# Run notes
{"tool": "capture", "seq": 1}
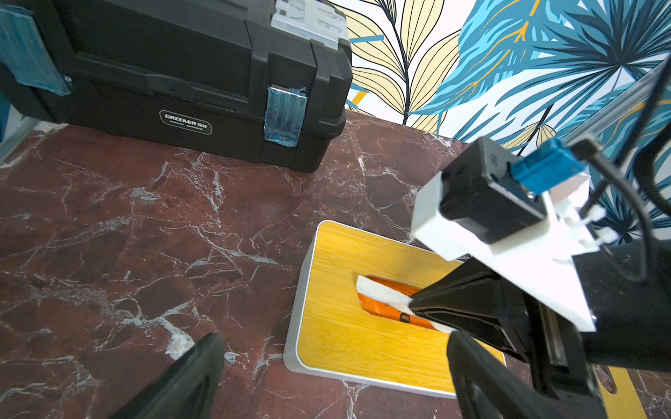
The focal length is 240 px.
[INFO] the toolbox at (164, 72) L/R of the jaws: Left.
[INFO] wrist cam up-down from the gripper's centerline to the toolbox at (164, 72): Up 97 millimetres.
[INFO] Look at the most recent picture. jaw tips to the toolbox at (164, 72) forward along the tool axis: 231 millimetres.
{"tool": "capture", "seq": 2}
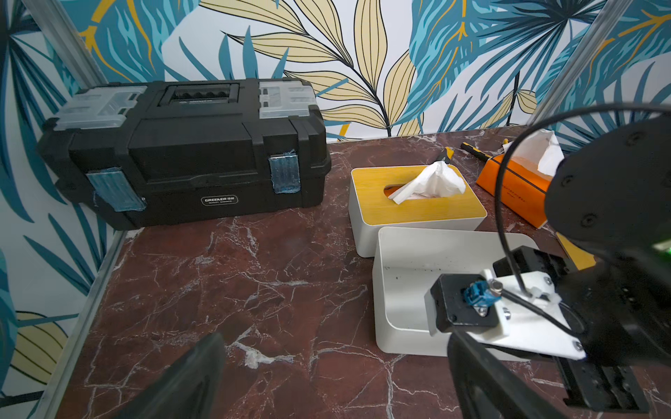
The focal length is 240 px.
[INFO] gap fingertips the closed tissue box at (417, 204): 329 millimetres.
